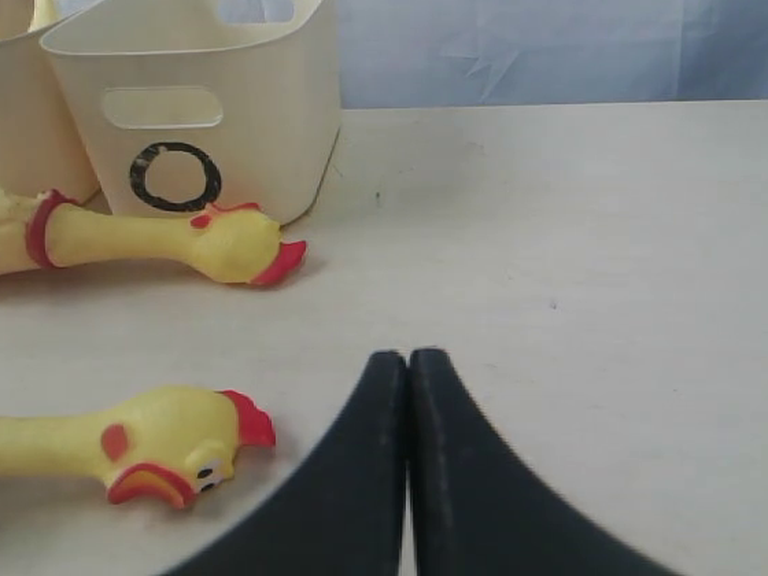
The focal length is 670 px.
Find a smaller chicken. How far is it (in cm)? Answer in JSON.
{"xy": [165, 445], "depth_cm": 30.4}
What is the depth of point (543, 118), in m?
0.656
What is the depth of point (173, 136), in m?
0.453
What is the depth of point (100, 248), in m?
0.441
